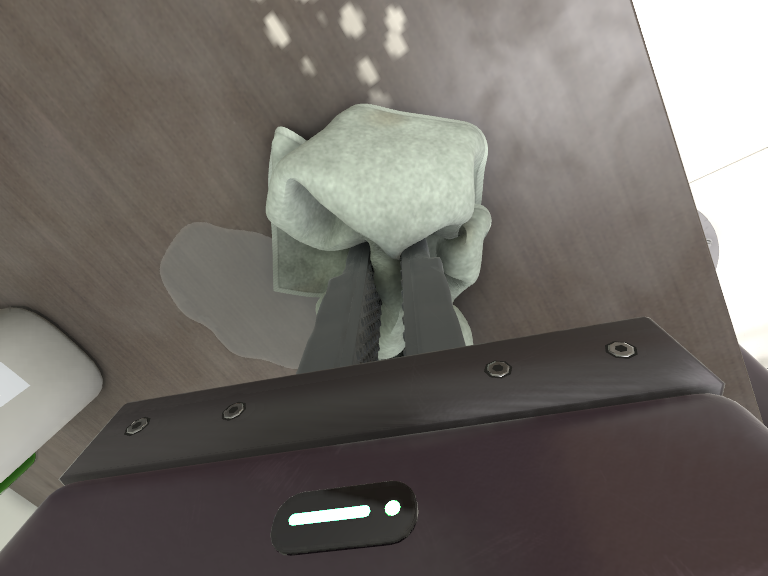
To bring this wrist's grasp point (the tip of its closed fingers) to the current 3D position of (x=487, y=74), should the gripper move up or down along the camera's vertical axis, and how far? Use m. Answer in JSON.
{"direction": "up", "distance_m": 0.073}

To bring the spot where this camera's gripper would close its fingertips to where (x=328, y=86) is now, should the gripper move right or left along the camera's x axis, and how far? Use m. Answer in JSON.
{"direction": "left", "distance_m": 0.028}

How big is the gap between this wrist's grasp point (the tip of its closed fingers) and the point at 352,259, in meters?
0.03

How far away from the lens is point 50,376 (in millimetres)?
244

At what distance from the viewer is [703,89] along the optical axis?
752 mm

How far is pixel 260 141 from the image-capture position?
0.18m

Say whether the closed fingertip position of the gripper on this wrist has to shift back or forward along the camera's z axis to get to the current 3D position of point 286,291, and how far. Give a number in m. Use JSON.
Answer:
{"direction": "forward", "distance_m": 0.030}

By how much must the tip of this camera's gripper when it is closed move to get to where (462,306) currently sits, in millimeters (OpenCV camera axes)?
(39, 24, 23)

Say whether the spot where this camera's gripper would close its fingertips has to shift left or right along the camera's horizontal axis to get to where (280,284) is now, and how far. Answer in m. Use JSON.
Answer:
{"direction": "left", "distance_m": 0.062}

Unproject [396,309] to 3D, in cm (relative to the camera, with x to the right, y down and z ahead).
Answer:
(0.5, 0.9, 16.3)

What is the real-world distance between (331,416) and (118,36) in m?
0.20

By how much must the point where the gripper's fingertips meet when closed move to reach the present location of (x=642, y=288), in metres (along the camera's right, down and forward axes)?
(0.125, 0.014, 0.003)

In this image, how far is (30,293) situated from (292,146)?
222 millimetres

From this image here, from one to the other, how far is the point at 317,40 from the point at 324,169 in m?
0.06

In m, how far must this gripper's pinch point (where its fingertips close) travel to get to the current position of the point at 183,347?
0.16

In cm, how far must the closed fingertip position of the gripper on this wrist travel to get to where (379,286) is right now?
3.1

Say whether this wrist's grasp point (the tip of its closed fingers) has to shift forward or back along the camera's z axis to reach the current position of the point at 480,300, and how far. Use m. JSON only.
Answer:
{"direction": "forward", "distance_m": 0.019}

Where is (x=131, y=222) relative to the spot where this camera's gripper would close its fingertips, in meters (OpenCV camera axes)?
(-0.145, -0.023, 0.028)

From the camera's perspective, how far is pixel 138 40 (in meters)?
0.17

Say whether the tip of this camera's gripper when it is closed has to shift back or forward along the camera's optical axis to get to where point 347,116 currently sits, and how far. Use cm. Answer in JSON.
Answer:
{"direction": "back", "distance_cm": 2.9}
